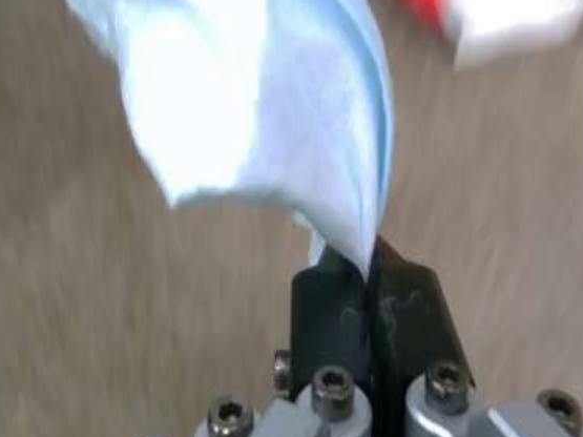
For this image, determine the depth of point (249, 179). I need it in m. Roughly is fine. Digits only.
0.12

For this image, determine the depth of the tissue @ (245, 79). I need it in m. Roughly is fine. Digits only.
0.11

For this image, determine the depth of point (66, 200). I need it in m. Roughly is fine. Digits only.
0.37

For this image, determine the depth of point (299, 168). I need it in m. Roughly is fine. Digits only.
0.12

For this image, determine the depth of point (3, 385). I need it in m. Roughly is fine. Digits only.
0.33

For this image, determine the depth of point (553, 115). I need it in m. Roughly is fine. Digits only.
0.31

